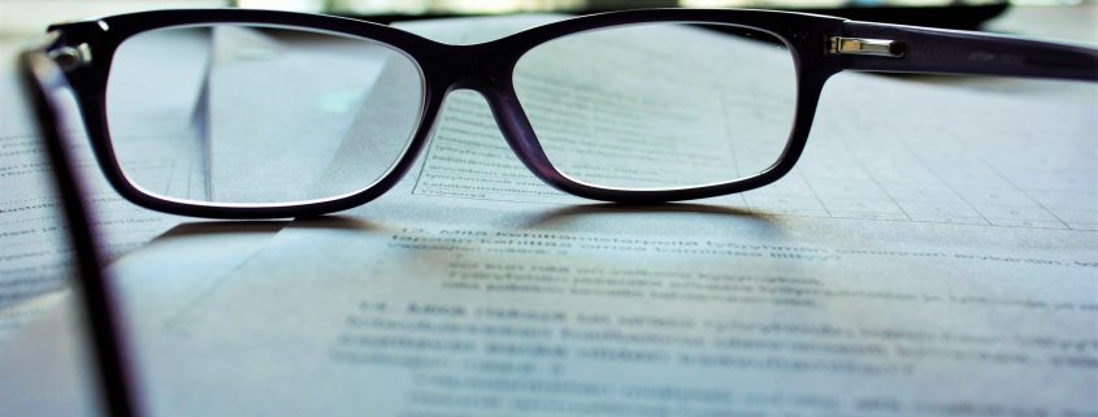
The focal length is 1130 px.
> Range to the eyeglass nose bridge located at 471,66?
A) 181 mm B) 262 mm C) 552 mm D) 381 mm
A)
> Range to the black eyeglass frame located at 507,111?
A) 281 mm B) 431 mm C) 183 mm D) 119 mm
C)
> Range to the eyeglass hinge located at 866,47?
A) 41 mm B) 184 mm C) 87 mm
B)
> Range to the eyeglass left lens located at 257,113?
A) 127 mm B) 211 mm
B)
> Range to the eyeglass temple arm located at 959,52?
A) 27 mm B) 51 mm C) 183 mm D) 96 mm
C)
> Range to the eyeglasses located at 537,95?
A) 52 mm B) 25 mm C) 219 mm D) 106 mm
C)
